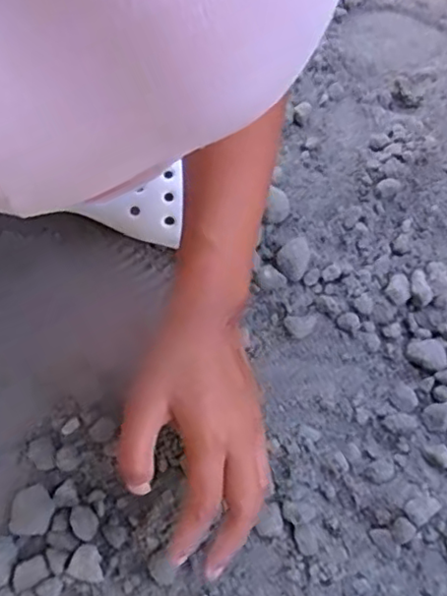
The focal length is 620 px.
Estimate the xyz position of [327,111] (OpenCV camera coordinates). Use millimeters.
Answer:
(95, -173, 551)

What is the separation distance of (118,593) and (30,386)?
154 millimetres

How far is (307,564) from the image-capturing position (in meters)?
0.45

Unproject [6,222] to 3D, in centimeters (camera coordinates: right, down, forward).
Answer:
(-17.6, -6.4, 50.5)

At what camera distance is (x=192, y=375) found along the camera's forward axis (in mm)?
378

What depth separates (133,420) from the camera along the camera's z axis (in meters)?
0.36

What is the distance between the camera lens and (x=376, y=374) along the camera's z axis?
49.1 centimetres

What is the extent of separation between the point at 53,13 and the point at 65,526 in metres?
0.40

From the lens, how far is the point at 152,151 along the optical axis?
18.0 cm

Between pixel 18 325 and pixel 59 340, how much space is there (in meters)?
0.03

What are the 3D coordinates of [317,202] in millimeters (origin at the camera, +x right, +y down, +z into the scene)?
(81, -85, 526)

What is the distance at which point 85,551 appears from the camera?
1.482 ft

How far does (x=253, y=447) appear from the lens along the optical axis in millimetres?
384

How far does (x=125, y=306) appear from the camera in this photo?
505mm

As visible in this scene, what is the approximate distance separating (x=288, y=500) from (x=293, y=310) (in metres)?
0.14

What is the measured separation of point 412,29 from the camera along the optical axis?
0.58 meters
